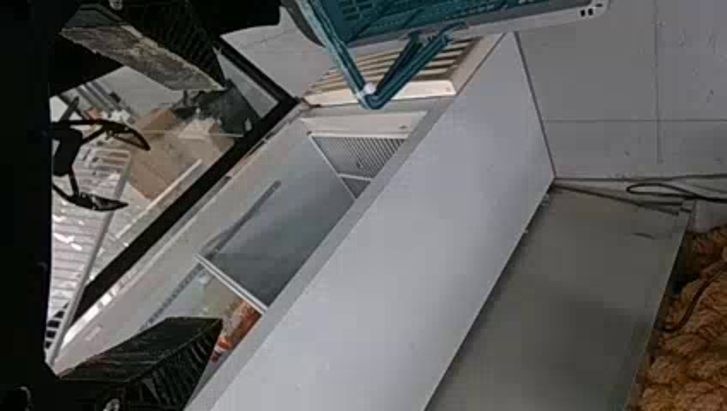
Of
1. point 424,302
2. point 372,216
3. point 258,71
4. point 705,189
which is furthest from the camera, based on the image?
point 258,71

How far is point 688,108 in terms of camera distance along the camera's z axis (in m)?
0.72

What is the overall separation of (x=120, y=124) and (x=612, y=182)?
1.20 metres

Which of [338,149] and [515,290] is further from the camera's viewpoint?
[338,149]

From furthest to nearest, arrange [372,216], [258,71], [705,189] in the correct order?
1. [258,71]
2. [705,189]
3. [372,216]

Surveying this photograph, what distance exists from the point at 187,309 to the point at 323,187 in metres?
0.50

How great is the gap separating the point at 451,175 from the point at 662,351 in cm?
52.9

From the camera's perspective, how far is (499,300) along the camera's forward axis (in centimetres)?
89.9

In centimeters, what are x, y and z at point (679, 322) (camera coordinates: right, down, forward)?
(62.4, 23.6, 72.7)

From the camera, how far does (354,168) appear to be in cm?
109.4

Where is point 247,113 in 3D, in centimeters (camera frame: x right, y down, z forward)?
(-31.8, -24.8, 102.0)

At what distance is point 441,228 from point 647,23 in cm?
52.0

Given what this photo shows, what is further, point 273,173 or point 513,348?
point 273,173

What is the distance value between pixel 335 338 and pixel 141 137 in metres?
0.68

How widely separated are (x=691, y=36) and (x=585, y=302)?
53.9 cm

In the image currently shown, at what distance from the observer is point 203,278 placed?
91.1 centimetres

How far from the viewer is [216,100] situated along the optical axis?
0.98 meters

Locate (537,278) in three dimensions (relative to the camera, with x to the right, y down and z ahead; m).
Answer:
(0.421, 0.181, 0.898)

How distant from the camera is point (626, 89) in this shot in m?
0.76

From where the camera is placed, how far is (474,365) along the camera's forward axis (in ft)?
2.68

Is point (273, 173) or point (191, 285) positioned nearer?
point (191, 285)

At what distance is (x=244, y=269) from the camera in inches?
40.33

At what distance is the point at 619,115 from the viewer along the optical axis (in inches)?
31.75
